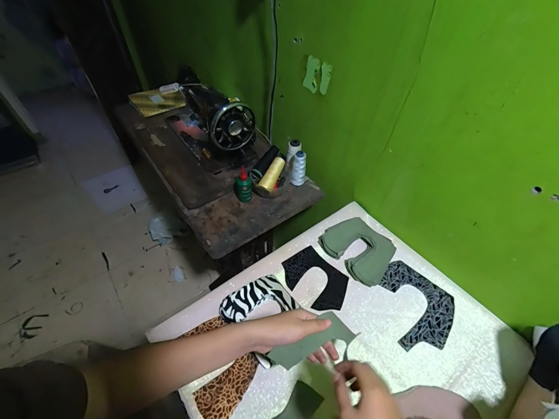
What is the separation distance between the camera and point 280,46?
27.86 inches

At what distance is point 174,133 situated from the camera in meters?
0.948

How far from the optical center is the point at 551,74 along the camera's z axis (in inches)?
14.15

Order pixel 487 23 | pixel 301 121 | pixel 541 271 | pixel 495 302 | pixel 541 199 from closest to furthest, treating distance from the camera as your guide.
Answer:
pixel 487 23
pixel 541 199
pixel 541 271
pixel 495 302
pixel 301 121

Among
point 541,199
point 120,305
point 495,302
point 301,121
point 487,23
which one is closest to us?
point 487,23

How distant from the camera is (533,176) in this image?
0.420m

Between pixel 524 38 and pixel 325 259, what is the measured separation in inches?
20.13

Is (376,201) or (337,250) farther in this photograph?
(376,201)

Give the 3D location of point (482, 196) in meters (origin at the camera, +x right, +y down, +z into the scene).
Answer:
(0.374, -0.025, 0.489)

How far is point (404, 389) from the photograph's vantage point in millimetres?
495

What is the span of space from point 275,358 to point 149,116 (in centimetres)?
96.8

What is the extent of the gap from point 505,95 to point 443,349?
47.3 centimetres

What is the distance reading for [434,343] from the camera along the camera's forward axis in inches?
21.23

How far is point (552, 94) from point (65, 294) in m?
1.780

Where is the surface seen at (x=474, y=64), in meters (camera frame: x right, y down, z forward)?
(0.306, -0.227, 0.417)

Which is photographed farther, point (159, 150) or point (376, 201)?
point (159, 150)

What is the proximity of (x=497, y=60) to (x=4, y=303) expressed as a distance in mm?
1957

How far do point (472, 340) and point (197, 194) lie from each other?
0.740 m

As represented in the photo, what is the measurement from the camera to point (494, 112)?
423mm

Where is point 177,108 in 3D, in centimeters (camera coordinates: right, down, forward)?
(-39.4, -39.1, 102.3)

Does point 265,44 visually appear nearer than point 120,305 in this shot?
Yes

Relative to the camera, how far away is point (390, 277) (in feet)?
2.072

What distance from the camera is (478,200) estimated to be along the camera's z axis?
1.635ft
